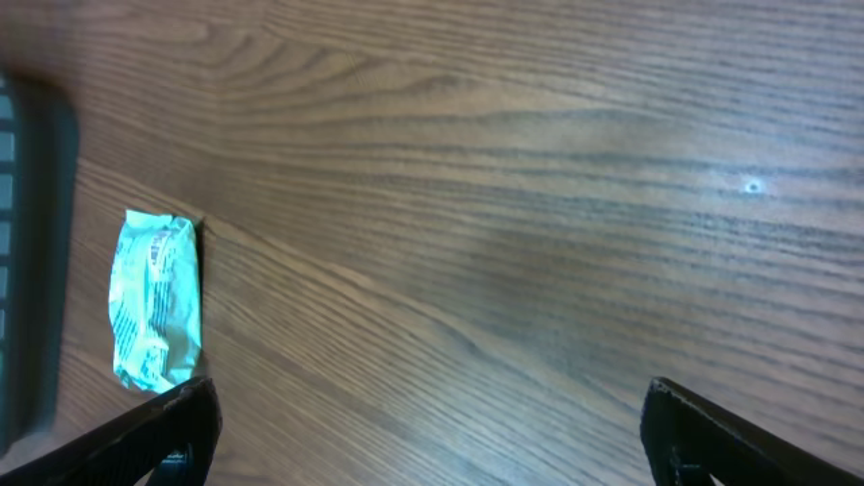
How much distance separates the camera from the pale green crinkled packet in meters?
roughly 0.292 m
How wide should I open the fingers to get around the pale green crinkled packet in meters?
roughly 0.064 m
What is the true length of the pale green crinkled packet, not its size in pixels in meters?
roughly 0.123 m
